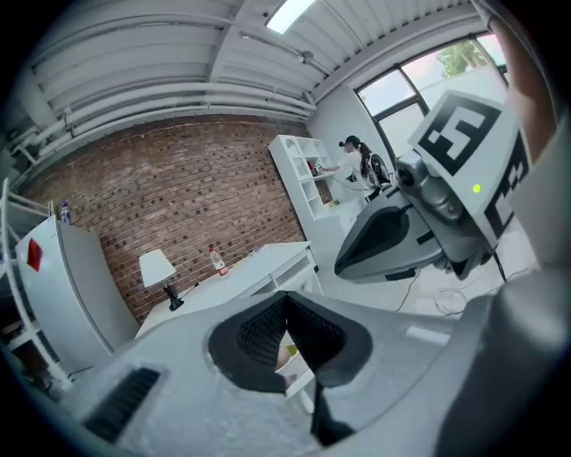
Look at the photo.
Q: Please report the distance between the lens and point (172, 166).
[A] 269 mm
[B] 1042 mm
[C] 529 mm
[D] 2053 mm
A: B
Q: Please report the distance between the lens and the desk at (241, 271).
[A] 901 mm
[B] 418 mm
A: A
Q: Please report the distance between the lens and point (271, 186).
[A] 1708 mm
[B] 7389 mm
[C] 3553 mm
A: A
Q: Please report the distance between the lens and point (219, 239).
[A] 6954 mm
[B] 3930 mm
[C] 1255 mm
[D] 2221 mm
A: C
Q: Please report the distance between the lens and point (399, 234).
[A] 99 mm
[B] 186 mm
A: A
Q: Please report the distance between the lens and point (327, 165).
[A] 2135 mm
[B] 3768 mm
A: A
